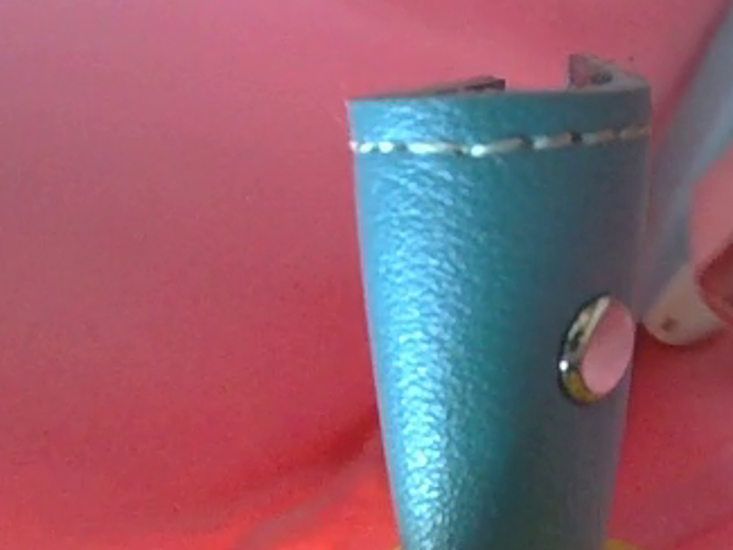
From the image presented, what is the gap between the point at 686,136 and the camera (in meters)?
0.311

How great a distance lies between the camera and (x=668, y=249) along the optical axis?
31.8cm

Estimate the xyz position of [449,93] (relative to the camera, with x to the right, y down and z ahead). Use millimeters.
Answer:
(5, -10, 50)

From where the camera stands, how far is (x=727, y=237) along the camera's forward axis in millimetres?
264

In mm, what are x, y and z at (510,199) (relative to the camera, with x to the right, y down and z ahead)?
(8, -4, 49)

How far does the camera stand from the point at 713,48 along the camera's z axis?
0.988ft

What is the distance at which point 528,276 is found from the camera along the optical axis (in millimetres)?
50

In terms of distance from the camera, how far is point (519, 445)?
0.053 meters

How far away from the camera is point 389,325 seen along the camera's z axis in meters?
0.055

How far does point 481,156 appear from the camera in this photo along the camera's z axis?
48mm

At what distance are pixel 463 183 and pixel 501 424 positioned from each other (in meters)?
0.015

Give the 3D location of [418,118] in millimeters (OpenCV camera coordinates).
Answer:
(3, -9, 50)

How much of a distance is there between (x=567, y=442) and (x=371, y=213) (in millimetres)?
18

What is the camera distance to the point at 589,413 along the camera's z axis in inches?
2.11
